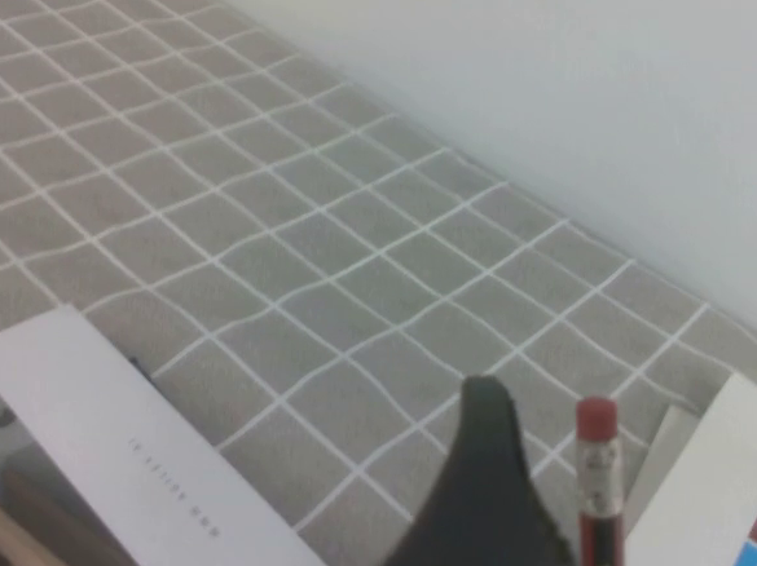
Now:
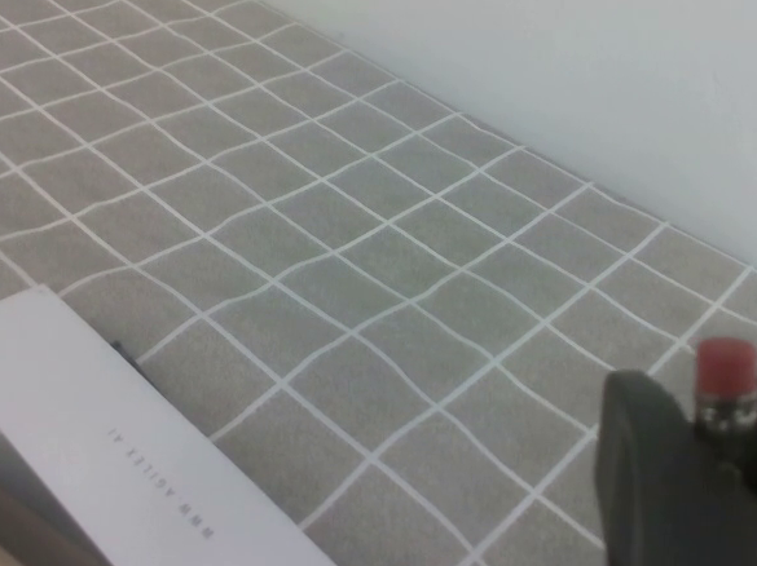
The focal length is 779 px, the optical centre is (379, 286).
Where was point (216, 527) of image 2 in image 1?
[221, 528]
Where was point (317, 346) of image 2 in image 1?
[312, 367]
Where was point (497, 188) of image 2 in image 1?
[480, 221]
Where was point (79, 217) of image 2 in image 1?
[98, 239]
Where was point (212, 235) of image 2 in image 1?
[219, 260]
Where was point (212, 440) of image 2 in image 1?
[218, 449]
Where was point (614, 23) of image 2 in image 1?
[591, 78]
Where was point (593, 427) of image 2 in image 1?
[555, 447]
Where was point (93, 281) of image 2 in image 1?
[112, 300]
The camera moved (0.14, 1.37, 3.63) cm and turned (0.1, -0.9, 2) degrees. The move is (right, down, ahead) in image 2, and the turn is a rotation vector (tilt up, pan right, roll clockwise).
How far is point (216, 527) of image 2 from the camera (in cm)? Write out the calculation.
Same point in image 1: (221, 528)
Lens distortion: small
Corrected for the turn = (221, 528) rotated by (-0.1, 0.9, -2) degrees = (242, 534)
Parallax in x = 242 - 216 = 26 px
Pixels from centre = 242 - 379 = -137 px
Depth = (focal length * move right - pixels from centre * move ahead) / parallax = (779 * 0.14 - (-137) * 3.63) / 26 = (109.06 - (-497.31)) / 26 = 606.37 / 26 = 23.3 cm
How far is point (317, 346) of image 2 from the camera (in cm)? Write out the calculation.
Same point in image 1: (312, 367)
Lens distortion: small
Corrected for the turn = (312, 367) rotated by (-0.1, 0.9, -2) degrees = (327, 370)
Parallax in y = 370 - 346 = 24 px
Pixels from centre = 370 - 286 = 84 px
Depth = (focal length * move down - pixels from centre * move ahead) / parallax = (779 * 1.37 - 84 * 3.63) / 24 = (1067.23 - 304.92) / 24 = 762.31 / 24 = 31.8 cm
